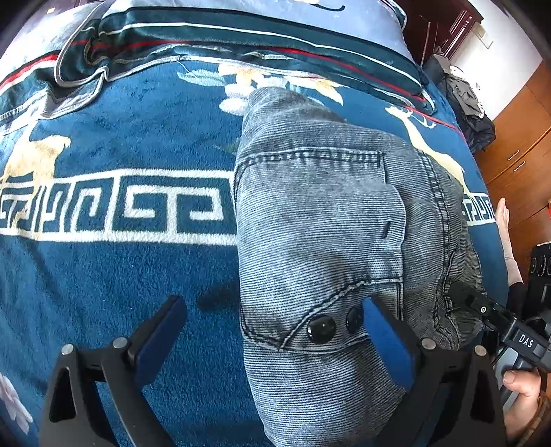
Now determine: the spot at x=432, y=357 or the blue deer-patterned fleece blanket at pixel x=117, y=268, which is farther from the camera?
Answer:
The blue deer-patterned fleece blanket at pixel x=117, y=268
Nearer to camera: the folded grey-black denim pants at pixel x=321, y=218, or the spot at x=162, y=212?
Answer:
The folded grey-black denim pants at pixel x=321, y=218
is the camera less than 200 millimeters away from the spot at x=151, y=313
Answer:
Yes
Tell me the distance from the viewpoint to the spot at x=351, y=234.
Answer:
96 millimeters
